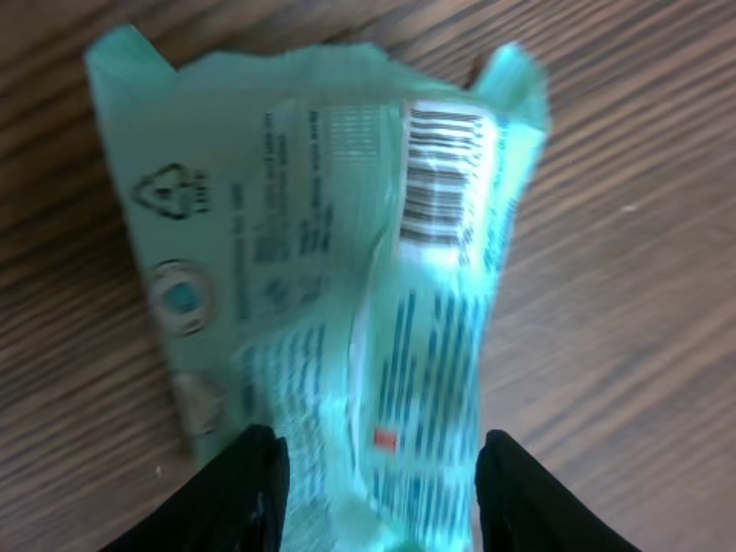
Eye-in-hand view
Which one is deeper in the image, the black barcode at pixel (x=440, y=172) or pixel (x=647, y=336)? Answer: pixel (x=647, y=336)
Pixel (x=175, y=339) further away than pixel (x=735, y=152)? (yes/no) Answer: no
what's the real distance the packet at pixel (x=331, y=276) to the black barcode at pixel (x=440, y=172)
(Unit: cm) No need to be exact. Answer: 3 cm
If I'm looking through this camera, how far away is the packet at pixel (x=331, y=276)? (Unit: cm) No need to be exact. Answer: 9 cm
